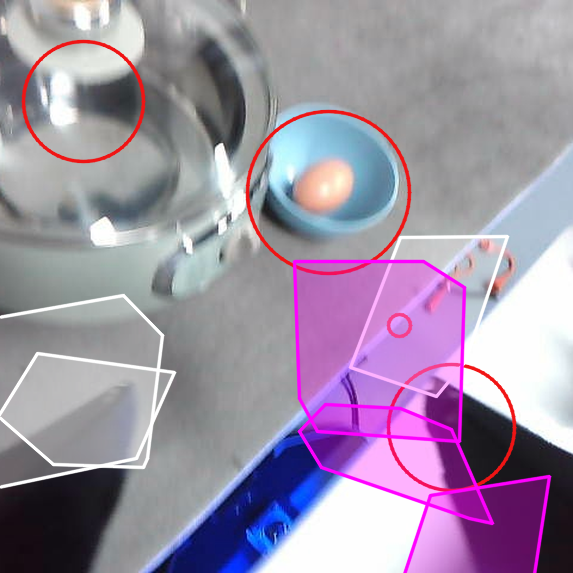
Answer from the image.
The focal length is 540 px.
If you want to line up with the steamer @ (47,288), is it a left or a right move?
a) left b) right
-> a
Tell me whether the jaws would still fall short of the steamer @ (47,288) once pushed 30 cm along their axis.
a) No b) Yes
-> a
